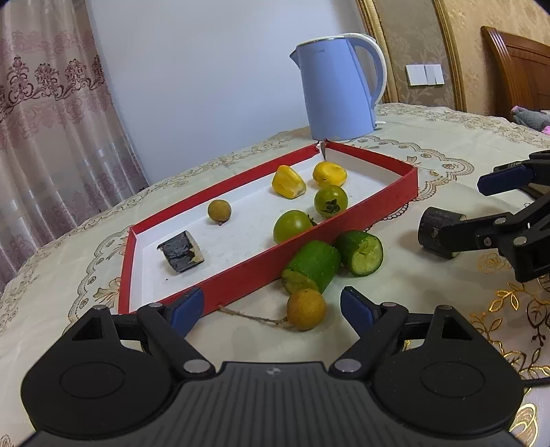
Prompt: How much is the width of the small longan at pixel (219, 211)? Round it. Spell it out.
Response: Three centimetres

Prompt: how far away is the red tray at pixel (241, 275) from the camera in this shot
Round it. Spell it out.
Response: Nineteen centimetres

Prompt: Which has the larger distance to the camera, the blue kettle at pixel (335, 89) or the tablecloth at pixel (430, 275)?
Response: The blue kettle

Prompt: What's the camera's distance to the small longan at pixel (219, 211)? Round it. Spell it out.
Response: Thirty centimetres

